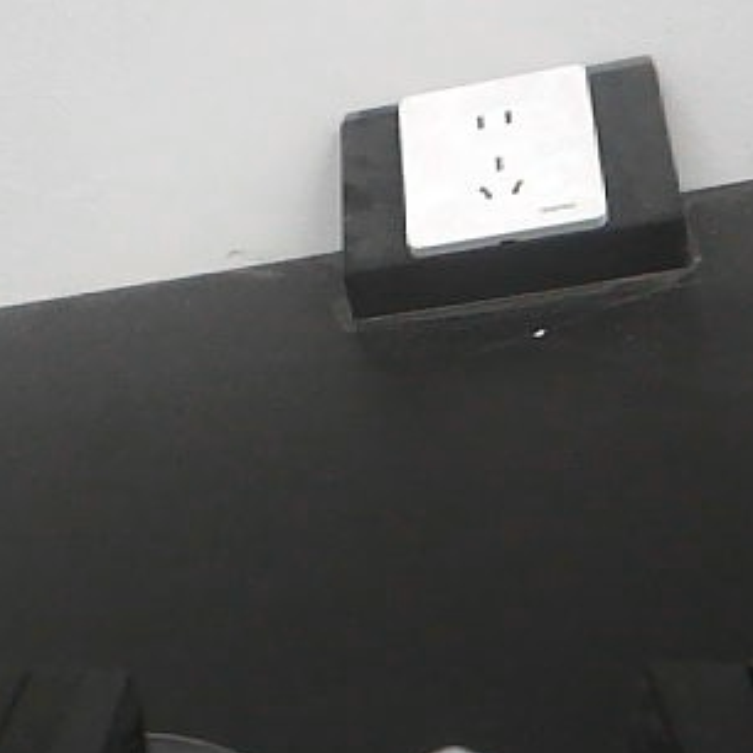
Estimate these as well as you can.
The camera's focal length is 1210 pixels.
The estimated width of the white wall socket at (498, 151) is 9 cm.
